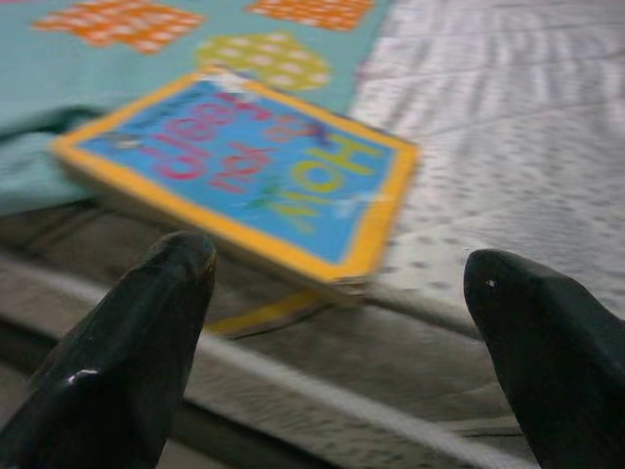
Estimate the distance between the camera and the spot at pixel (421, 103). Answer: 0.373 m
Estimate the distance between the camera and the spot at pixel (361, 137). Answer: 0.304 m
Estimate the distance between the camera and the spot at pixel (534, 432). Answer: 0.073 m
